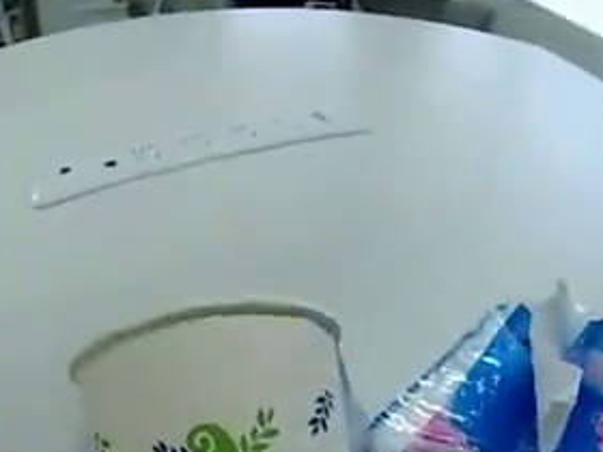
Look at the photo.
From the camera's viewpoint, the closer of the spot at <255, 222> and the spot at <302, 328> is the spot at <302, 328>.
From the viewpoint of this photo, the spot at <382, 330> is 0.22 m away.
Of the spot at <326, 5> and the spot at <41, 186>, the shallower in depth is the spot at <41, 186>.
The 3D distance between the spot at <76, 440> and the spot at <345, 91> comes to 0.44 m.
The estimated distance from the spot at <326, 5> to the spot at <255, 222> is 2.42 m.
